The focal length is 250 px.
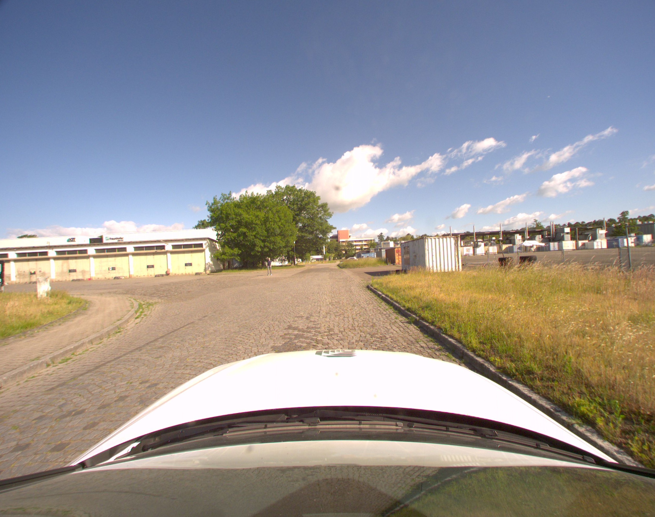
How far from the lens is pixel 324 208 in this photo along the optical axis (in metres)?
52.4

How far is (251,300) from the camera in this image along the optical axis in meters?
9.55

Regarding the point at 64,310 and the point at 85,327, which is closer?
the point at 85,327

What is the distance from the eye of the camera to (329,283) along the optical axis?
14.8m

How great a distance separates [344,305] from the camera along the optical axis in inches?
308

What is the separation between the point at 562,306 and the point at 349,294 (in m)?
6.66

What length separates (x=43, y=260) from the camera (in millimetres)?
38322

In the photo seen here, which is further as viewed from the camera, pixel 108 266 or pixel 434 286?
pixel 108 266

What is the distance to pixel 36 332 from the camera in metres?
5.98

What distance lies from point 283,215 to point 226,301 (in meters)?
30.8

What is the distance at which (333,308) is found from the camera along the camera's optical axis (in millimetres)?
7561

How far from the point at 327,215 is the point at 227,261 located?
22255 millimetres

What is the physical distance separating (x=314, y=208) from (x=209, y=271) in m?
22.1

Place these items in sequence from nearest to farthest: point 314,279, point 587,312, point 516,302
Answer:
point 587,312 < point 516,302 < point 314,279

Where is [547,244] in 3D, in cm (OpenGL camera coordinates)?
(6379, 371, -7258)

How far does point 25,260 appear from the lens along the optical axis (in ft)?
125

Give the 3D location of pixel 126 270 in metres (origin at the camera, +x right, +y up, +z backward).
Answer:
(-32.16, -2.14, -38.42)

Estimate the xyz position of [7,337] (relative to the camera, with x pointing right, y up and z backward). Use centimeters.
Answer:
(-712, -175, -539)

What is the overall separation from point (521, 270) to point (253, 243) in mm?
40300

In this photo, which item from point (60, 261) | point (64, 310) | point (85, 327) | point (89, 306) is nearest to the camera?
point (85, 327)

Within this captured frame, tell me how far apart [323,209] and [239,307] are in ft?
150

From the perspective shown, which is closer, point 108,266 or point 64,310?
point 64,310

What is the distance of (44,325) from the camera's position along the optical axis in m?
6.42
